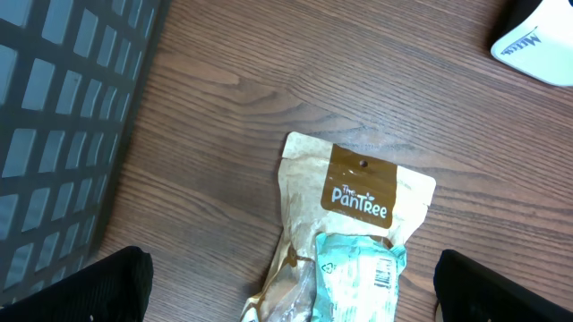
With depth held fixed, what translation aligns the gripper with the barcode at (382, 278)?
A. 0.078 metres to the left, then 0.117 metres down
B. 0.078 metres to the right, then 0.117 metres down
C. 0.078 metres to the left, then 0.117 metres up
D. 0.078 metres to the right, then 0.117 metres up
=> B.
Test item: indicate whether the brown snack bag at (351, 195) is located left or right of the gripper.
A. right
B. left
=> A.
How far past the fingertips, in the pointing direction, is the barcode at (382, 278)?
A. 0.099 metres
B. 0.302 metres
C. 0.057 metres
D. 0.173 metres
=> A.
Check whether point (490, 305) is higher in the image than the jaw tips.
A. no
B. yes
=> A.
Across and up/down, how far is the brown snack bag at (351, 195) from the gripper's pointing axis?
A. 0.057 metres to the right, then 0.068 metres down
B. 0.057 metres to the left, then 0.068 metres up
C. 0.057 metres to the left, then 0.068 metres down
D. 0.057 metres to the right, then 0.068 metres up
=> A.
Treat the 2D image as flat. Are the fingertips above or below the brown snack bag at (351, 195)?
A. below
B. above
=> A.
